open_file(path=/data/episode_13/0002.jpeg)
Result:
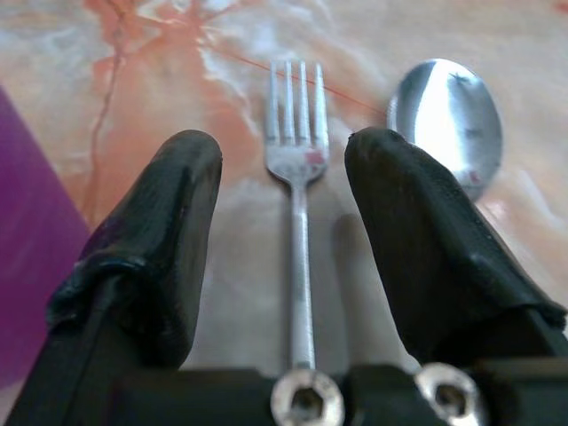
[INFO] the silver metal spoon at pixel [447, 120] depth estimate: 0.119 m
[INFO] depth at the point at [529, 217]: 0.112 m
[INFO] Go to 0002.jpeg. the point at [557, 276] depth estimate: 0.099 m
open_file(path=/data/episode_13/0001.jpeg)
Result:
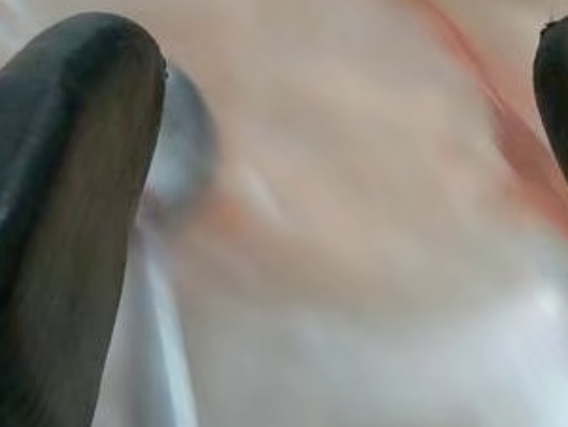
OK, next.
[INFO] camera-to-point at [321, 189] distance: 0.214 m
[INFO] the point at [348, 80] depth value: 0.257 m
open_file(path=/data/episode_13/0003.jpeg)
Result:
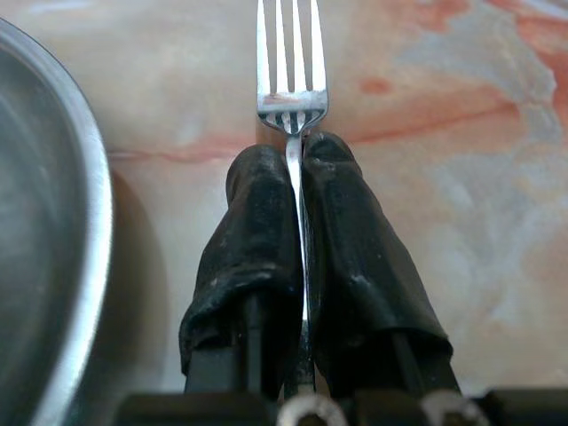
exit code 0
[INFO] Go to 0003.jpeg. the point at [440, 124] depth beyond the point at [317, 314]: 0.059 m
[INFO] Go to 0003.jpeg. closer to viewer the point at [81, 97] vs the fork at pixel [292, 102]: The point at [81, 97]
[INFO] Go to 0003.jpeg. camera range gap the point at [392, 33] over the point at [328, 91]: 0.035 m
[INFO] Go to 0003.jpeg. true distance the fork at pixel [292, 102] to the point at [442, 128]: 0.056 m
